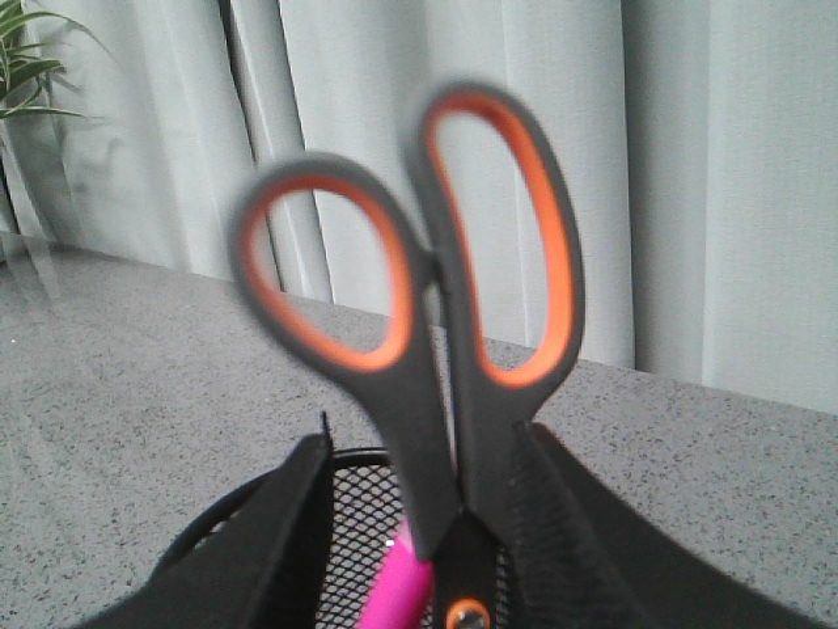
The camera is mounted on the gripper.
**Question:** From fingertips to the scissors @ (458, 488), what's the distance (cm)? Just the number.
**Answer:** 1.8

